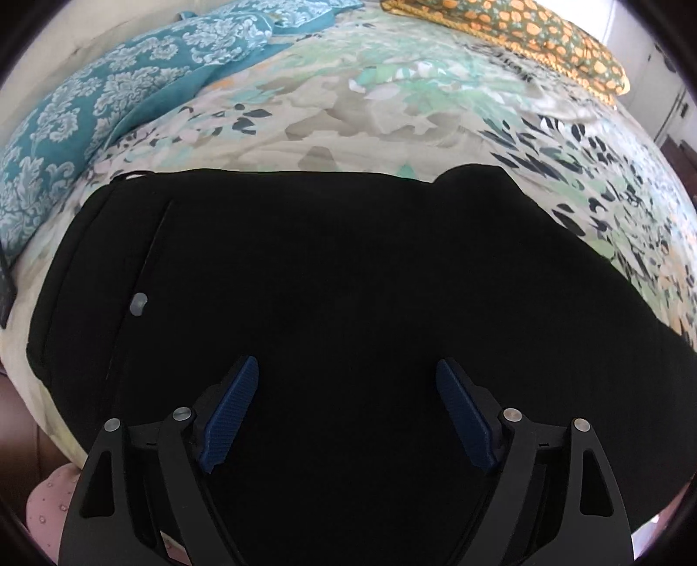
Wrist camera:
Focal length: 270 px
For the spot at pixel (498,342) versus the spot at pixel (247,154), closer to the camera is the spot at pixel (498,342).
Given the spot at pixel (307,438) and the spot at pixel (241,309), the farther one from the lens is the spot at pixel (241,309).
Judging by eye, the spot at pixel (252,293) is 117 millimeters from the camera.
Seen from the camera, the spot at pixel (326,391) lies at a depth of 102 millimeters.
